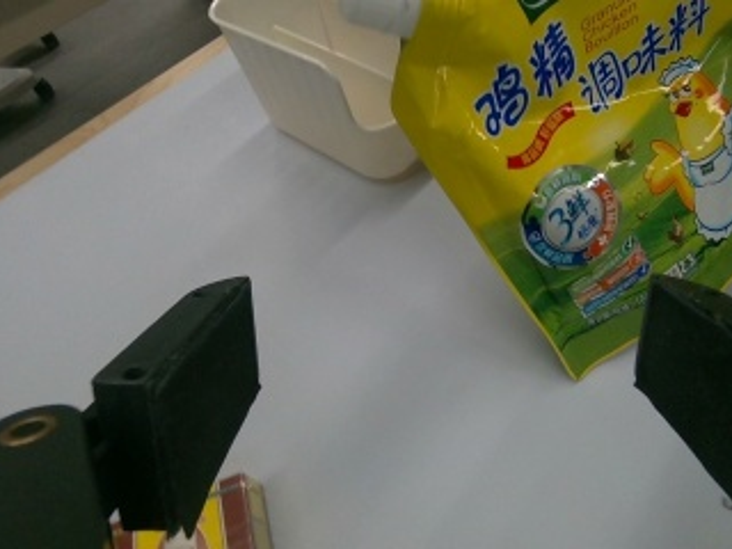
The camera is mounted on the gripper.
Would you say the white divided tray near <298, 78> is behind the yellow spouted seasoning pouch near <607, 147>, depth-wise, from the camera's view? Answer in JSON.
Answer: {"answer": true}
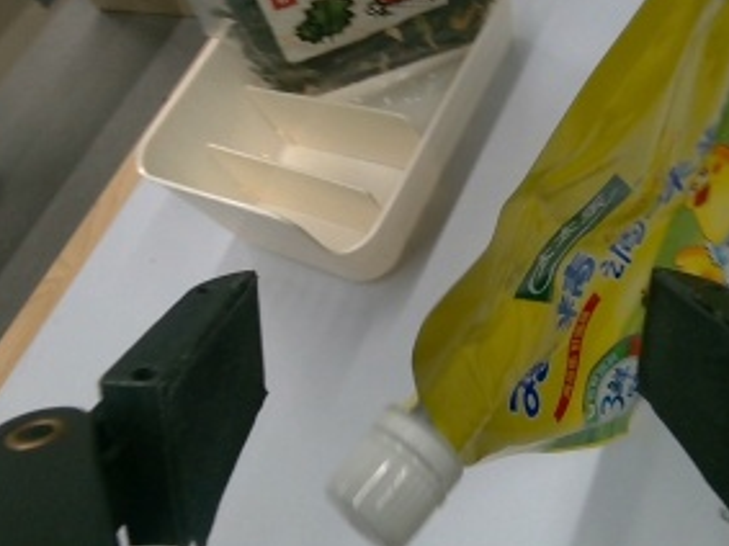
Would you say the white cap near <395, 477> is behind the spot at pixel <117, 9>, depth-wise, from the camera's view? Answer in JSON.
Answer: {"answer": false}
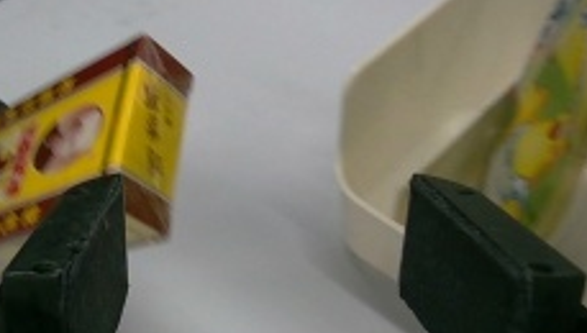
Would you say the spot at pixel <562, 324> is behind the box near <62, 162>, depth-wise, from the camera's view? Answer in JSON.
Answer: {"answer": false}
